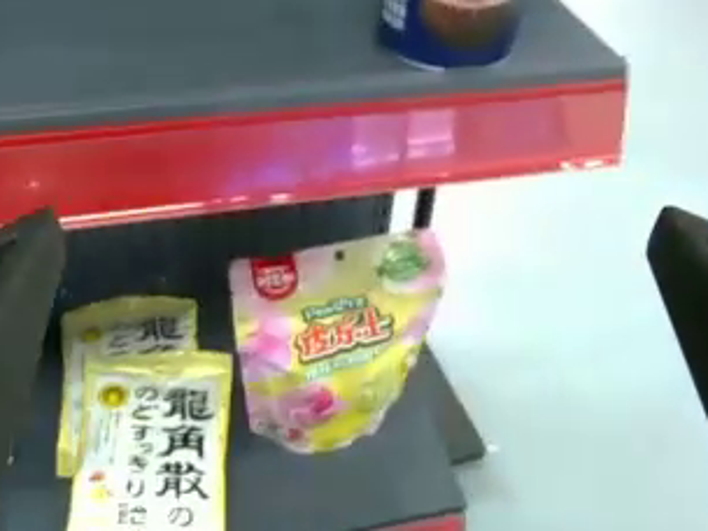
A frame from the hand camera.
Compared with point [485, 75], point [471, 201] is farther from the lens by 154.1 cm.
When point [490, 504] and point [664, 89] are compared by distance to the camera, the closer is point [490, 504].
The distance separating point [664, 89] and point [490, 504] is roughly 156.3 cm.
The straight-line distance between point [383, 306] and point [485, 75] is 29.9 cm.
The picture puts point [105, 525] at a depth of 60.7 cm.
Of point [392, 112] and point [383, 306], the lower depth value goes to point [392, 112].
